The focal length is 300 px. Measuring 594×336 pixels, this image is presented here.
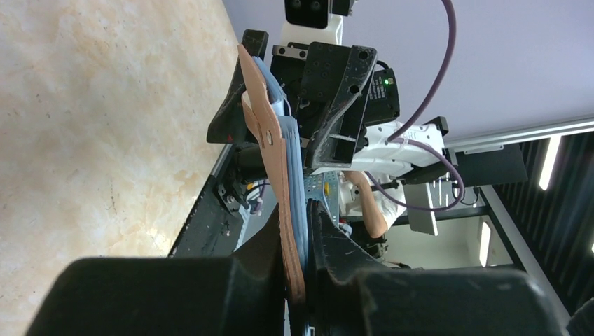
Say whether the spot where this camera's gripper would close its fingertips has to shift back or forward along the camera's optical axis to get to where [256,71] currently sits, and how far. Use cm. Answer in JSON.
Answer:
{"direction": "back", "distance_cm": 2.7}

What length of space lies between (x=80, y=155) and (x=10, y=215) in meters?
0.07

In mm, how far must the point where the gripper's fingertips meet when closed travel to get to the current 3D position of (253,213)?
441

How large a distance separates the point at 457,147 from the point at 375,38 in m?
0.39

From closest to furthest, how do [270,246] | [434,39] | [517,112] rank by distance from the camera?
1. [270,246]
2. [434,39]
3. [517,112]

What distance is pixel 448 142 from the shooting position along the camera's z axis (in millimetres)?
837

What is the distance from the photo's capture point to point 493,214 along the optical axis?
418.7cm

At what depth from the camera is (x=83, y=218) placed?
0.25 metres

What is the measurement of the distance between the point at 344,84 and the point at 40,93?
0.24 metres

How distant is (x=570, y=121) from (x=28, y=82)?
3.387 ft

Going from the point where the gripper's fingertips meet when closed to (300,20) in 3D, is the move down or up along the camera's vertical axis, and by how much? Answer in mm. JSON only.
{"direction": "up", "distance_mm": 155}

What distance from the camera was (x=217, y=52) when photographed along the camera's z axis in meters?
0.55

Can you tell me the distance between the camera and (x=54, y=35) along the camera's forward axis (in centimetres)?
25.1

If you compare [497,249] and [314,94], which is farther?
[497,249]

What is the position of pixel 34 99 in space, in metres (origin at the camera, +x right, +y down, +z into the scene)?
(-0.204, -0.052, 0.228)

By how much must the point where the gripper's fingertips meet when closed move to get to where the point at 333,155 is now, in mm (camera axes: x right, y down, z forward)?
(26, -30, 105)

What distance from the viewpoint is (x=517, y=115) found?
760 mm

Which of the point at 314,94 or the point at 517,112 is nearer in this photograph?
the point at 314,94

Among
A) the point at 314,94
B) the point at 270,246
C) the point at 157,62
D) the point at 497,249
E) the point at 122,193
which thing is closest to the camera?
the point at 270,246

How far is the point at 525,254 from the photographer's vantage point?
12.427ft

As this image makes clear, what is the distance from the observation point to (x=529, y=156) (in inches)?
144.85

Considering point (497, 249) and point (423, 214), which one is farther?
point (497, 249)

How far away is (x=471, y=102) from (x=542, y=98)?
16.1 centimetres

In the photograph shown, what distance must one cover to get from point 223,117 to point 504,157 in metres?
0.95

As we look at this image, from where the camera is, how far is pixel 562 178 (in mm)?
3125

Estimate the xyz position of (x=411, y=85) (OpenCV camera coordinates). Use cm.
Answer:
(26.7, -20.2, 73.6)

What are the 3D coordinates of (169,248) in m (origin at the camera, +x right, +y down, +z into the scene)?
(-0.153, 0.093, 0.348)
